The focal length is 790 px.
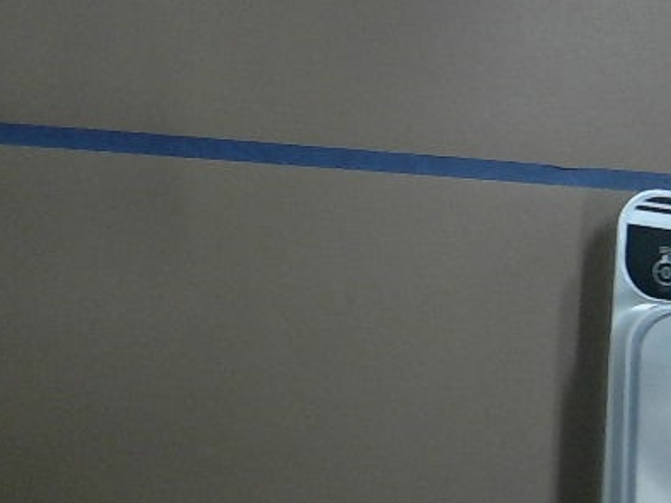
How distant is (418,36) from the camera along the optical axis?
1.255ft

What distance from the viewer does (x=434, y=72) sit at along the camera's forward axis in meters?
0.38

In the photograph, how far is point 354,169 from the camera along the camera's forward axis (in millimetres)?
374

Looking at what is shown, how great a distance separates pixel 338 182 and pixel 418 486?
0.478ft

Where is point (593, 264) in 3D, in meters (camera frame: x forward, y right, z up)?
(0.378, 0.125, -0.006)

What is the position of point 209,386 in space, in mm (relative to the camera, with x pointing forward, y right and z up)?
(361, -57, -61)

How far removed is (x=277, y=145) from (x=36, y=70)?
0.376ft

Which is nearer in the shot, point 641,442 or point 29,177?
point 641,442

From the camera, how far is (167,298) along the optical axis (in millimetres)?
363

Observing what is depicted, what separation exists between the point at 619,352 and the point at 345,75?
0.18m

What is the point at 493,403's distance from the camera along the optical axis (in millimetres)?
368

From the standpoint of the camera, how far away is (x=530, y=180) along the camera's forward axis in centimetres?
38.0

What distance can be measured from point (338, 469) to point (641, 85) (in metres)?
0.24

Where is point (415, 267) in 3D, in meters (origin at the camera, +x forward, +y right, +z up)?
(0.372, 0.038, -0.008)

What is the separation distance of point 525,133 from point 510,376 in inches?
4.64

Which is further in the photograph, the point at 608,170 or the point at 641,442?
the point at 608,170

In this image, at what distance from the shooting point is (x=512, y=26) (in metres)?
0.39

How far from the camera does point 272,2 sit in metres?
0.38

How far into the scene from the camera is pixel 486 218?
1.235 feet

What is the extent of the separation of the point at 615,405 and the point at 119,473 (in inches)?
8.77

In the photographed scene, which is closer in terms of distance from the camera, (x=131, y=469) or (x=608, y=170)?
(x=131, y=469)
